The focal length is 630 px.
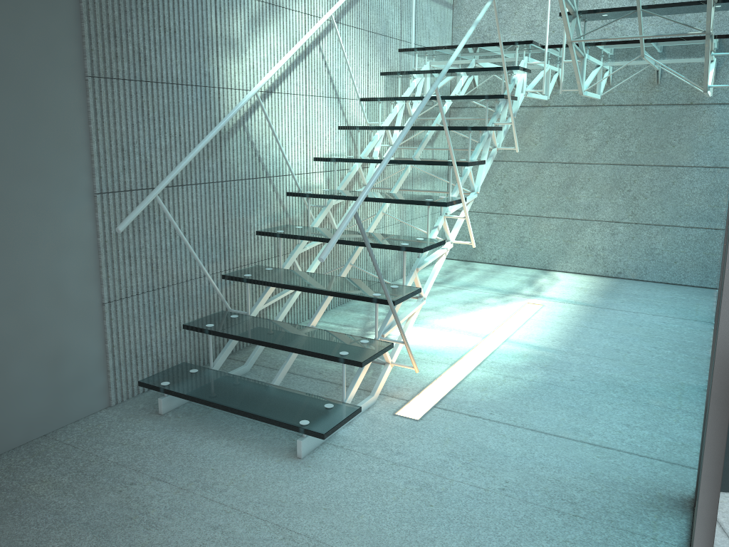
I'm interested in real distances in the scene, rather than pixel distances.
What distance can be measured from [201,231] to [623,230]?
3079mm

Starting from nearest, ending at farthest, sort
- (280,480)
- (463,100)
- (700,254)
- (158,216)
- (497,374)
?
1. (280,480)
2. (158,216)
3. (497,374)
4. (463,100)
5. (700,254)

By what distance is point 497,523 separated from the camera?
1.70 m

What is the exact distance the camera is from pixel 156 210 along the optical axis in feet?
8.15

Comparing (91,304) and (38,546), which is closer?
(38,546)

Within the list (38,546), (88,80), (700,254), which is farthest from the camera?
(700,254)

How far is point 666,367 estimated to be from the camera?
111 inches

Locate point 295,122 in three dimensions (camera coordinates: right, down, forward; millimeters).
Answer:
(-354, -660, 3217)

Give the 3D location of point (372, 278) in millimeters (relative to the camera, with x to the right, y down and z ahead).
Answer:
(54, 173, 4125)

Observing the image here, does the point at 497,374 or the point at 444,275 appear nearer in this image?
the point at 497,374

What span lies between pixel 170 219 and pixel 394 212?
210 cm

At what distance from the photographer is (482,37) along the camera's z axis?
15.5 ft

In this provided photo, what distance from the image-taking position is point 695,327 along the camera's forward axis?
3411 millimetres

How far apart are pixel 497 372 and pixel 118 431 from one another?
5.07 feet

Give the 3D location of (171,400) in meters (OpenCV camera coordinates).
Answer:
(-0.72, 0.56, 2.36)

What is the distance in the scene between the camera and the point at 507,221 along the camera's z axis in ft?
16.0

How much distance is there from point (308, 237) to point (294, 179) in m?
0.49

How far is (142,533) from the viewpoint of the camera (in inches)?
64.9

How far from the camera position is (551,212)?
15.4 feet

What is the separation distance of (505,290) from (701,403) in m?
1.80

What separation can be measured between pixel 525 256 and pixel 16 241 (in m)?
3.67

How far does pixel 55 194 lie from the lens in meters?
2.12

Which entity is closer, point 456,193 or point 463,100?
point 456,193
